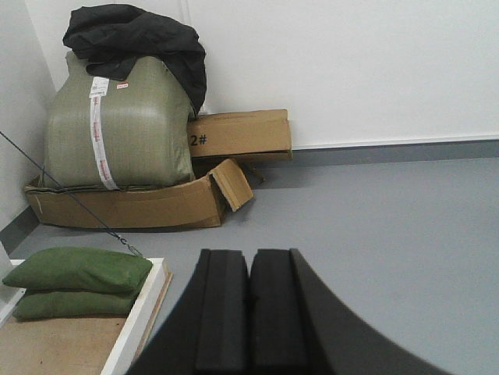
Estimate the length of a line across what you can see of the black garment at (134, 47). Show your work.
Real span ≈ 60.7 cm
Endpoints: (70, 24), (205, 73)
Apparent span = √((205 - 70)² + (73 - 24)²) = 144 px
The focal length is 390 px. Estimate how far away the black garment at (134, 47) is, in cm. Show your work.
Distance = focal length × real span / apparent span = 390 × 60.7 / 144 = 164.4 cm
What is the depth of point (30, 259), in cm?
134.5
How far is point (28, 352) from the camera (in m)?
1.22
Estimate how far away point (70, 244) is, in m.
1.75
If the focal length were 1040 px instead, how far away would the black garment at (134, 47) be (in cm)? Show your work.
Distance = focal length × real span / apparent span = 1040 × 60.7 / 144 = 438.4 cm
